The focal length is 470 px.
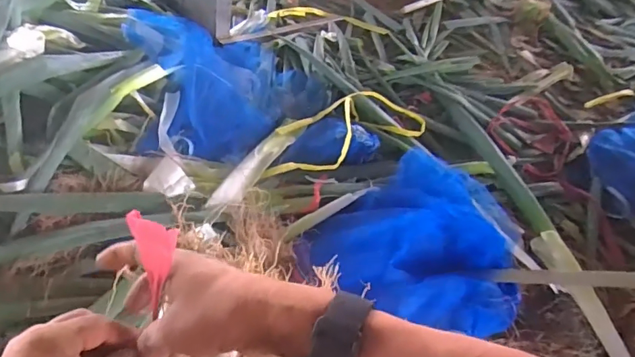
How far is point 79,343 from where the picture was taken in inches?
12.05

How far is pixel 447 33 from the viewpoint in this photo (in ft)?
3.806

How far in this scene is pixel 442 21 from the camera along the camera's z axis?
1189 mm

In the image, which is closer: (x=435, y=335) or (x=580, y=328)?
(x=435, y=335)

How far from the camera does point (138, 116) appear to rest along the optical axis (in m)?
0.836

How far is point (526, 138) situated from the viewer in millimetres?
954

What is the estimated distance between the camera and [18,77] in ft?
2.339

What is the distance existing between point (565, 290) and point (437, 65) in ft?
1.719

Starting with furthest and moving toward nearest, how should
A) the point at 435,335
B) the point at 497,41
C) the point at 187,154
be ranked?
the point at 497,41, the point at 187,154, the point at 435,335

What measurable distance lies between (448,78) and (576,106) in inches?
11.04

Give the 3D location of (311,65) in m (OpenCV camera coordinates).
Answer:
(-0.012, -0.237, 0.975)

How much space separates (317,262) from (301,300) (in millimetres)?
432

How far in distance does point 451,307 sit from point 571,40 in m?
0.845

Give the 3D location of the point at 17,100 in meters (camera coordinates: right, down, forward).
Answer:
(-0.460, -0.119, 0.716)

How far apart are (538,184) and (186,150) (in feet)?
2.150

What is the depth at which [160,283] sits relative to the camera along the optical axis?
0.308 meters

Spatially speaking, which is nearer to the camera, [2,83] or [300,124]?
[2,83]

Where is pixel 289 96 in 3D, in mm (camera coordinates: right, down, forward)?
(-56, -163, 929)

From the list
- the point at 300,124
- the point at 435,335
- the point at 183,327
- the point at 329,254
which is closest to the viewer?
the point at 435,335

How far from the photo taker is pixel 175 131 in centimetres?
78.8

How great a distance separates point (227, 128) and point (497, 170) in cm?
50.8

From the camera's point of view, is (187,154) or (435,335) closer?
(435,335)

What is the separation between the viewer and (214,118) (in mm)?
814
